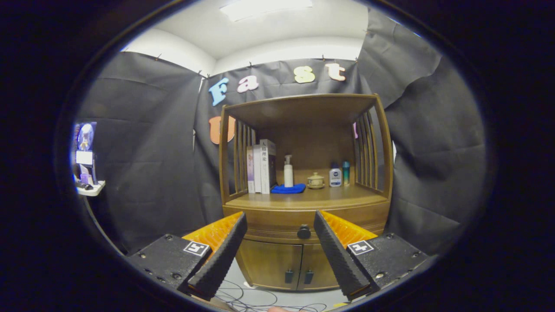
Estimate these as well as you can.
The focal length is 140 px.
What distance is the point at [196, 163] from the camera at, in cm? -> 110.3cm
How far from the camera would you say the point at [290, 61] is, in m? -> 1.201m
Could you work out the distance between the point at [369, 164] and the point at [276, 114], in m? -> 0.455m
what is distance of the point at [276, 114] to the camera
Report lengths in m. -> 0.556m
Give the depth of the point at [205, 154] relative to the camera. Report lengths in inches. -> 43.2in
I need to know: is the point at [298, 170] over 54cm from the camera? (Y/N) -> Y
